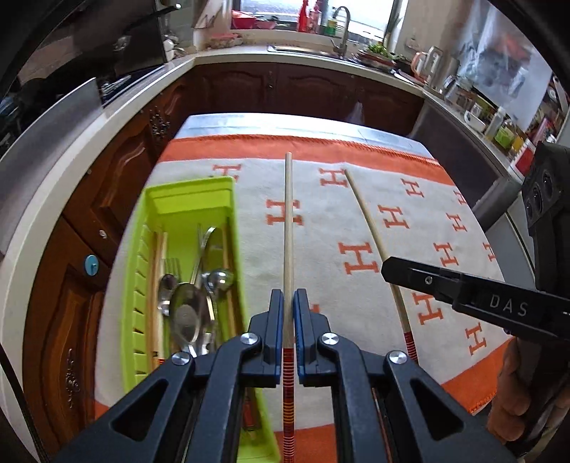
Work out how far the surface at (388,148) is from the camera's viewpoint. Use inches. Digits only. 17.8
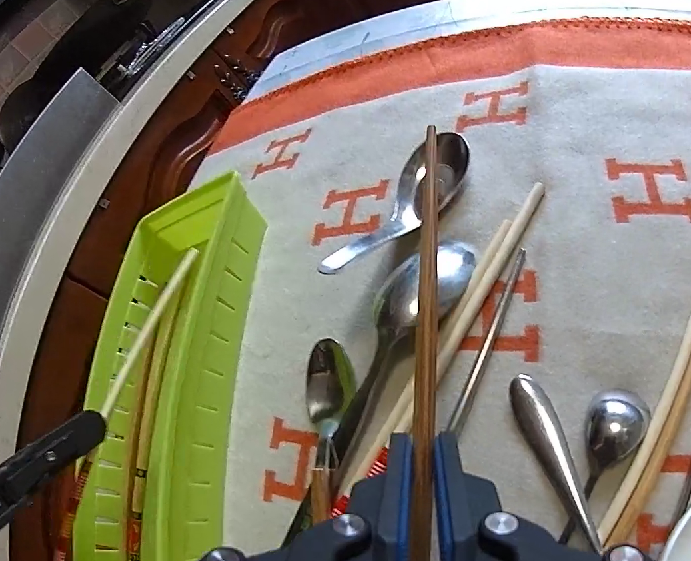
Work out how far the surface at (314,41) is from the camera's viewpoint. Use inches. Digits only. 18.5
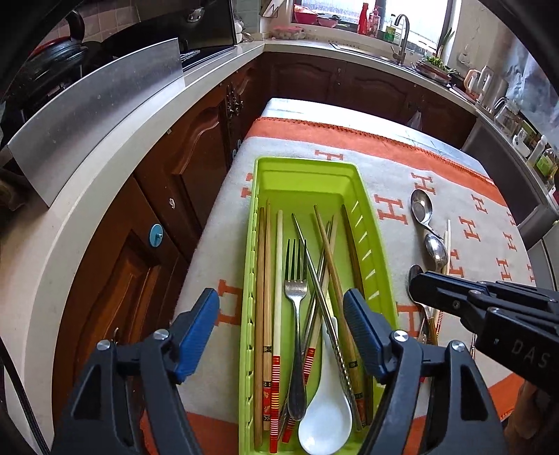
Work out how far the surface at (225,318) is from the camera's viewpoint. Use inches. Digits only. 7.1
